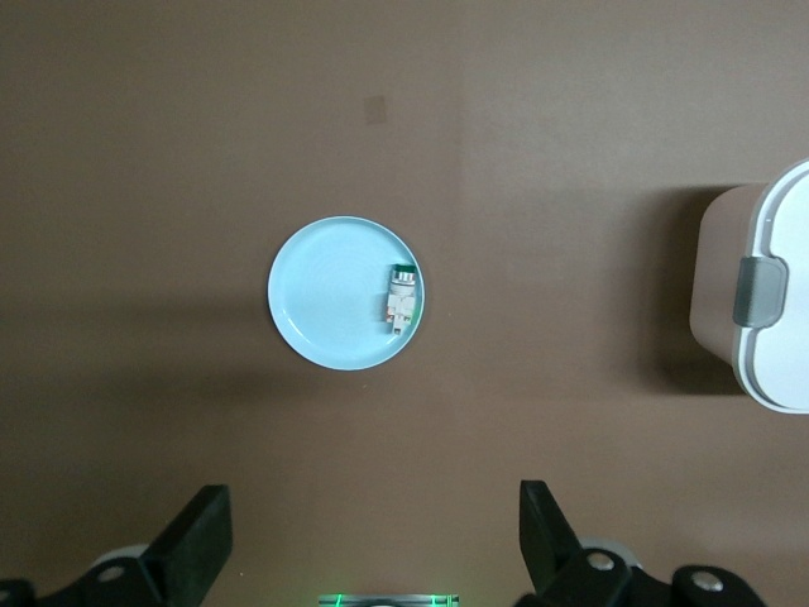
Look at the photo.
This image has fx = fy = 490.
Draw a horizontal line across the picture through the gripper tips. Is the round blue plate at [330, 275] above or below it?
above
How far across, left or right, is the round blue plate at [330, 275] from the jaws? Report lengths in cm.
left: 8.5 centimetres
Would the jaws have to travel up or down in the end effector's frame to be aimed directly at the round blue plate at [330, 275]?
up
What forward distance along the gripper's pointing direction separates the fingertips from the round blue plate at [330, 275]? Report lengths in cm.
about 43.3 centimetres
